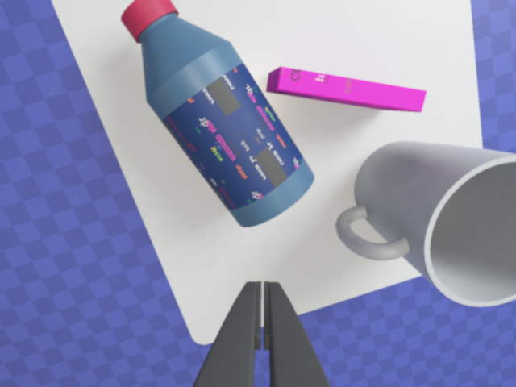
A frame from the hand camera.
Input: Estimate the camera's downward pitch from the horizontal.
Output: 73°
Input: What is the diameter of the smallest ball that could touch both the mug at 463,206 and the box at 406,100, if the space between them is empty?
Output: 2.2 cm
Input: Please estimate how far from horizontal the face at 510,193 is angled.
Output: 88°
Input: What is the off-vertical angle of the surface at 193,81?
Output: 90°
